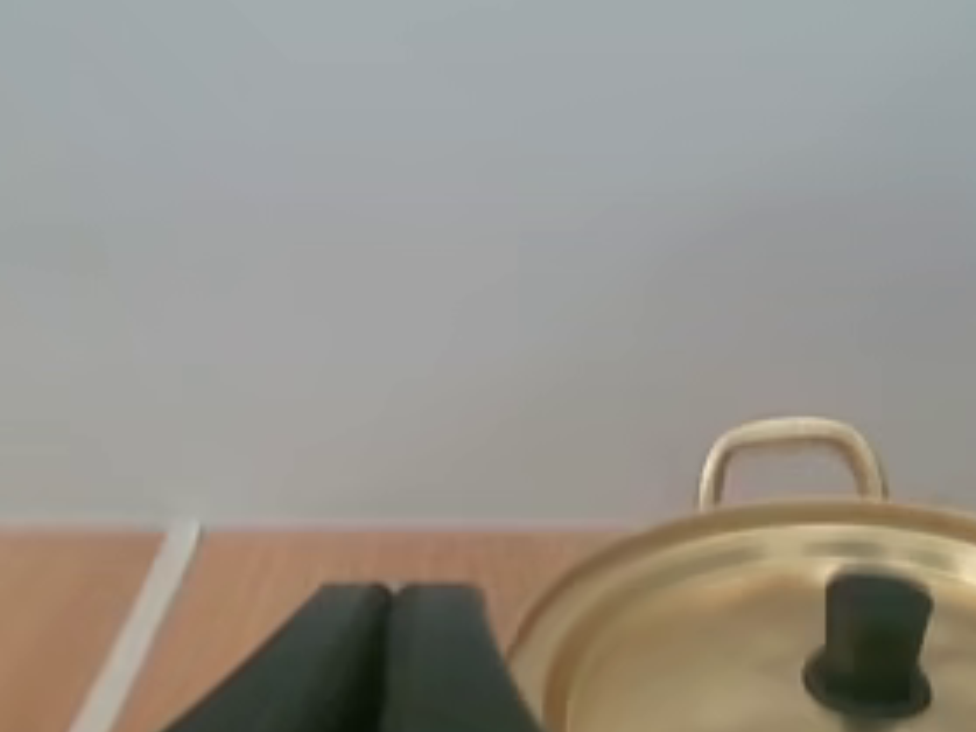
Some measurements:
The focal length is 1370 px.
Any idea how wide the black knob at [869, 642] is? Tell me briefly.
=> About 0.8 inches, judging by the image.
The black knob at [869, 642] — how long is it? Tell me briefly.
=> Probably 1.2 inches.
